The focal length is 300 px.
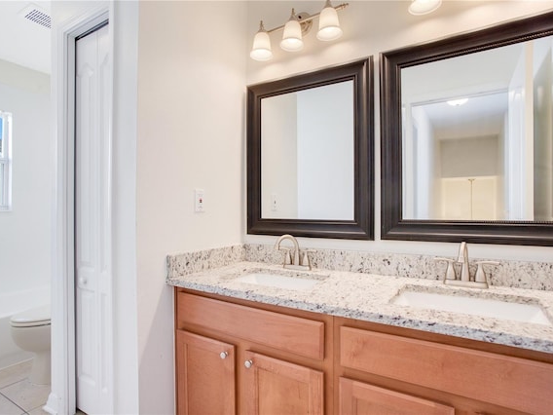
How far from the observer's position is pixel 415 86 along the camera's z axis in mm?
1408

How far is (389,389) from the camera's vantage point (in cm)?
93

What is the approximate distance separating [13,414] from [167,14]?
2243mm

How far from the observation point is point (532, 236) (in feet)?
3.85

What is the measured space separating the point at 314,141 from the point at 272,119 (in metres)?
0.31

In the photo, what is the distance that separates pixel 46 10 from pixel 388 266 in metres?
2.65

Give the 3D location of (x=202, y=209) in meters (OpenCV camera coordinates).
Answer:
(-0.38, 0.01, 1.55)

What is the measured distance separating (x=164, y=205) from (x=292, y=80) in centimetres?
97

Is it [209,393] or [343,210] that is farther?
[343,210]

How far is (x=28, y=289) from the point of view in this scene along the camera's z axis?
2866mm

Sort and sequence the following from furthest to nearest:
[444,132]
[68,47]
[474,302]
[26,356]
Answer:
[26,356] > [68,47] > [444,132] > [474,302]

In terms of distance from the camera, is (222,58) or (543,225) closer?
(543,225)

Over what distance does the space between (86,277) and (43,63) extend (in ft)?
7.68

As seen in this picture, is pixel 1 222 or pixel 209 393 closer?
pixel 209 393

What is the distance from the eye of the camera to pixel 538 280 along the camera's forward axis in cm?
115

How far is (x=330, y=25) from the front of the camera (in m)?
1.45

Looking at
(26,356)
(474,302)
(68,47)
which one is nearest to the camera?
(474,302)

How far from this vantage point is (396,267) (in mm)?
1402

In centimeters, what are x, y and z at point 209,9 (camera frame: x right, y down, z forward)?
(-35, -104, 160)

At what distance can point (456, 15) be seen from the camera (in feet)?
4.30

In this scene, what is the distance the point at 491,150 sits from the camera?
1.27m

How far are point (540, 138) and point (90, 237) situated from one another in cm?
208

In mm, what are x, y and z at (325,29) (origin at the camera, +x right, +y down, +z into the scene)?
(239, -861, 1472)
